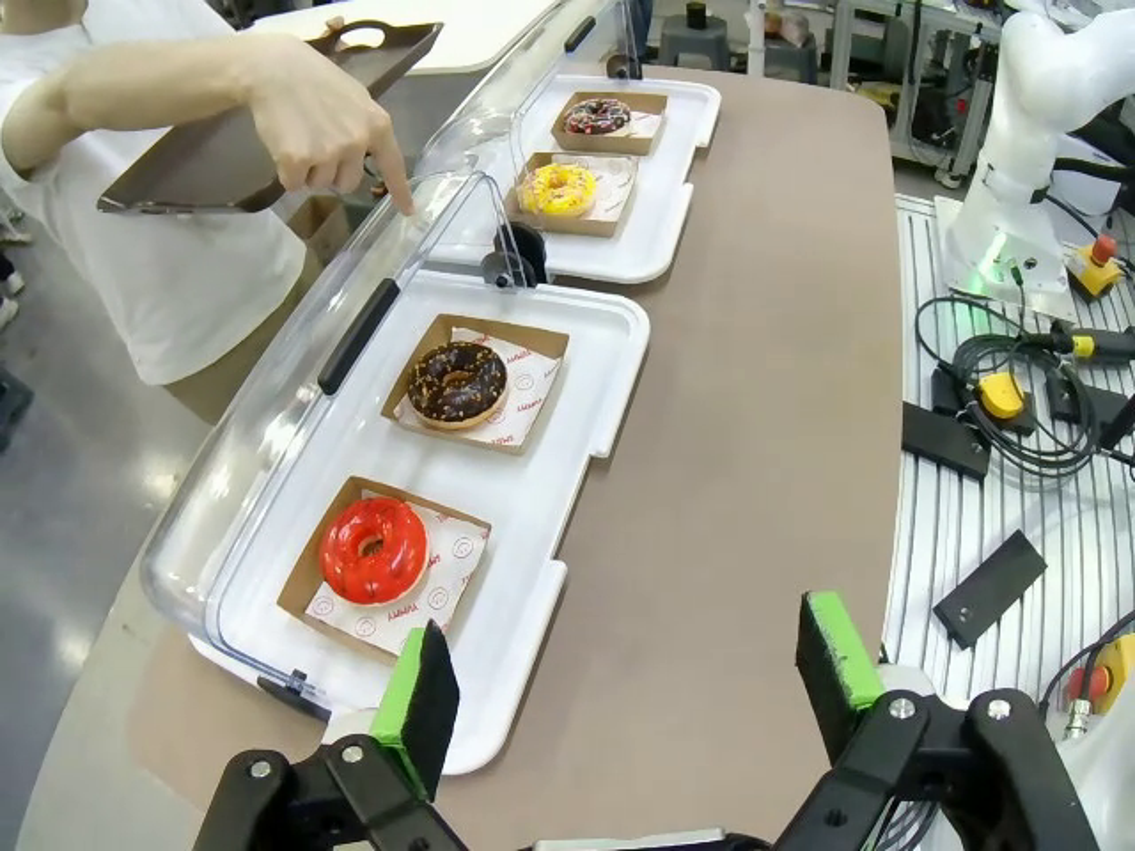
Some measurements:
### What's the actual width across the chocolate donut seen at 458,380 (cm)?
9.2 cm.

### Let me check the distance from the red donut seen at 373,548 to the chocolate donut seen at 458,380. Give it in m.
0.175 m.

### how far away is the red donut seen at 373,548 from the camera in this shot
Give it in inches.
19.8 in.

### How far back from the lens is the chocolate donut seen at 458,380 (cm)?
58.5 cm.

